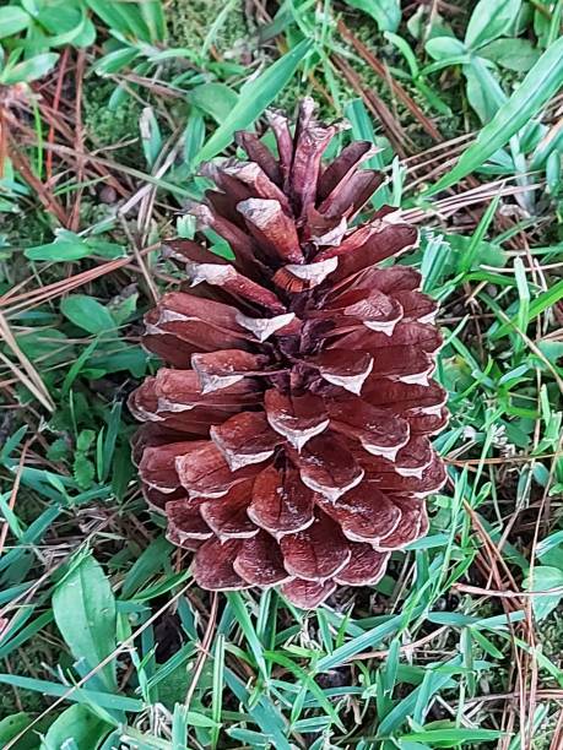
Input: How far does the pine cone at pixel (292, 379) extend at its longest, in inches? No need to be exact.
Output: 6 inches
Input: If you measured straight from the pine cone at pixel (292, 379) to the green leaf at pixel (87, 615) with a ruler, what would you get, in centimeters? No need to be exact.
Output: 10 centimeters
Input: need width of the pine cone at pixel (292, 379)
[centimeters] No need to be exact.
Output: 9 centimeters
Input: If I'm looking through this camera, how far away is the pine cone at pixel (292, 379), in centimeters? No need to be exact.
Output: 42 centimeters
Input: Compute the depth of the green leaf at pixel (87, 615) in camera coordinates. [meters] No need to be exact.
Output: 0.45 meters
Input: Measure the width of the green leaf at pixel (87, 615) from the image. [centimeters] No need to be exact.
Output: 2 centimeters
